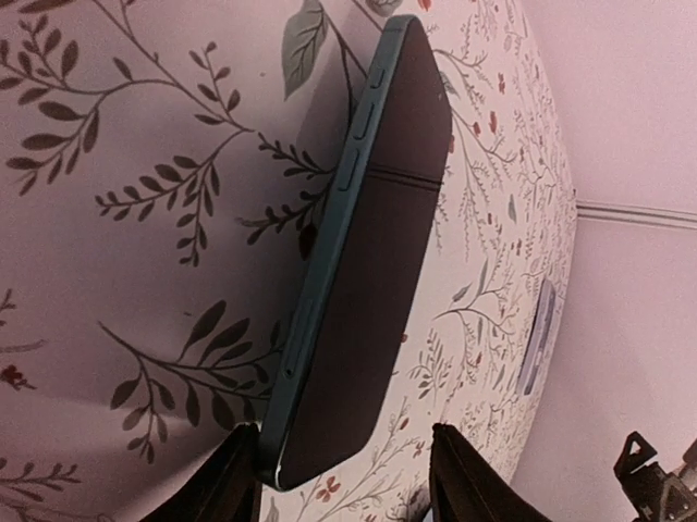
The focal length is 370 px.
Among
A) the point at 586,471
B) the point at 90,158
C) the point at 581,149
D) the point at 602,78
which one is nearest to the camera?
the point at 90,158

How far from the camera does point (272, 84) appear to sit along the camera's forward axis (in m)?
0.092

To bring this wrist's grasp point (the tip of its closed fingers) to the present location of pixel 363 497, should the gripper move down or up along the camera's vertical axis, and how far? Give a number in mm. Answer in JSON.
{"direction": "down", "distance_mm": 70}

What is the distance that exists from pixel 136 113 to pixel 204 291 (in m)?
0.045

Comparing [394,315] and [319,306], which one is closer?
[319,306]

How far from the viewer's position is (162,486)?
0.079m

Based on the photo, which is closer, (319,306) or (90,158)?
(90,158)

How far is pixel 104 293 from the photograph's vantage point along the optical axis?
6.7cm

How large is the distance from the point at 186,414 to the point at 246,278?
0.040 metres

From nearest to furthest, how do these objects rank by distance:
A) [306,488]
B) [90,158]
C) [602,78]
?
[90,158] < [306,488] < [602,78]

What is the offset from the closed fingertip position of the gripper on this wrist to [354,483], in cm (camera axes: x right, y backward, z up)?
(0.4, -5.7, -5.4)

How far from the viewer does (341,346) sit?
100 millimetres

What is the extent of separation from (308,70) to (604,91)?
0.471 metres

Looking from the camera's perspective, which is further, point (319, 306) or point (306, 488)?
point (306, 488)

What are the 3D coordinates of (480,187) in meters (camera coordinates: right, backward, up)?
(0.082, -0.211, 0.041)

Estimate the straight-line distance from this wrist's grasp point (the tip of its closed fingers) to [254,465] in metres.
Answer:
0.026

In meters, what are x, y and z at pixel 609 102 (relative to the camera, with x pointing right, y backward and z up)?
(0.359, -0.387, 0.209)

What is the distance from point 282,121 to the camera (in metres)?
0.097

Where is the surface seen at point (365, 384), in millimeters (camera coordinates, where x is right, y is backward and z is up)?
(7, -122, -44)

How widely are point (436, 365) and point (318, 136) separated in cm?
14.4

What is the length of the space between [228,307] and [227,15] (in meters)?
0.075

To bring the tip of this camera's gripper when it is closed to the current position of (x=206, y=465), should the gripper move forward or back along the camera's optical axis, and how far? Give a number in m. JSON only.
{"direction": "back", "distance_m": 0.024}

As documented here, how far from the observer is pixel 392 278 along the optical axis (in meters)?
0.124

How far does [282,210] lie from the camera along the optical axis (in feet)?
0.333

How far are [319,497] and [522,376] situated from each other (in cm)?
36.3

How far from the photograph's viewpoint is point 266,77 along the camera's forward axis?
90mm

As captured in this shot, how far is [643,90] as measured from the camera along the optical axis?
1.101 ft
